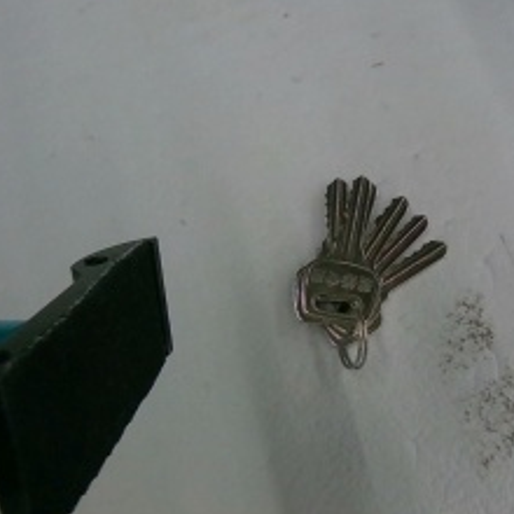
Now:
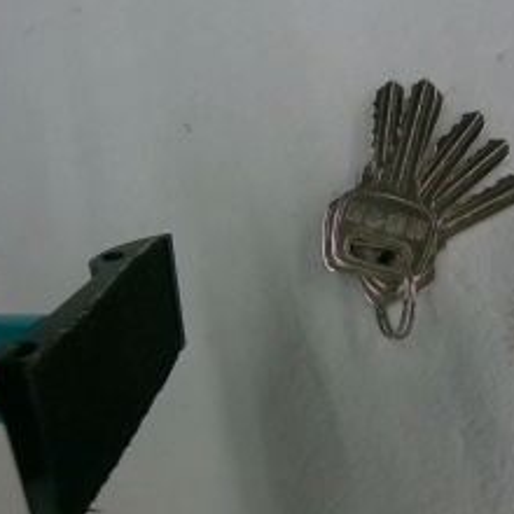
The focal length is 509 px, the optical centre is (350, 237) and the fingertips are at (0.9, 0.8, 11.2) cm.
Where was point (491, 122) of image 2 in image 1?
[413, 203]
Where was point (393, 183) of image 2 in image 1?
[344, 252]
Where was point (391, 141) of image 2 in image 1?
[340, 222]
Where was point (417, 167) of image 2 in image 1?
[361, 239]
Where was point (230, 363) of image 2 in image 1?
[226, 404]
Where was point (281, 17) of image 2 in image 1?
[251, 136]
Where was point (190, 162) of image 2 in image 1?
[186, 248]
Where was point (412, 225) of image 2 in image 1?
[361, 282]
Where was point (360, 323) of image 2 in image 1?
[327, 362]
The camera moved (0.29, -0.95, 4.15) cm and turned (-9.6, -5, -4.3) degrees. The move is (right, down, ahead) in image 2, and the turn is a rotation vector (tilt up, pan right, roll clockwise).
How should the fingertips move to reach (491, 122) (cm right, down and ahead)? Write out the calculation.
Match in image 1: (413, 203)
Lens distortion: small
With the camera's turn undone = (413, 203) rotated by (9.6, 5, 4.3) degrees = (467, 121)
Shift in x = 467 - 491 = -24 px
Pixels from centre = 467 - 350 = 117 px
Depth = (focal length * move right - pixels from centre * move ahead) / shift = (509 * 0.29 - 117 * 4.15) / (-24) = (147.61 - 485.55) / (-24) = -337.94 / (-24) = 14.1 cm
Right of the camera = (x - centre x) * depth / focal length = (491 - 350) * 14.1 / 509 = 3.9 cm
Down from the camera = (y - centre y) * depth / focal length = (122 - 237) * 14.1 / 509 = -3.2 cm
Offset = (right, down, depth) - fingertips = (3.9, -3.2, 14.1) - (0.9, 0.8, 11.2) = (3.0, -4.0, 2.9) cm
Would the fingertips close on that exact spot? no
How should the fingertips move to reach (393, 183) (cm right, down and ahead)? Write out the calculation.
Match in image 1: (344, 252)
Lens distortion: small
With the camera's turn undone = (344, 252) rotated by (9.6, 5, 4.3) degrees = (391, 167)
Shift in y = 167 - 183 = -16 px
Pixels from centre = 167 - 237 = -70 px
Depth = (focal length * move down - pixels from centre * move ahead) / shift = (509 * (-0.95) - (-70) * 4.15) / (-16) = (-483.55 - (-290.5)) / (-16) = -193.05 / (-16) = 12.1 cm
Right of the camera = (x - centre x) * depth / focal length = (393 - 350) * 12.1 / 509 = 1.0 cm
Down from the camera = (y - centre y) * depth / focal length = (183 - 237) * 12.1 / 509 = -1.3 cm
Offset = (right, down, depth) - fingertips = (1.0, -1.3, 12.1) - (0.9, 0.8, 11.2) = (0.1, -2.1, 0.9) cm
Would the fingertips close on that exact spot? maybe
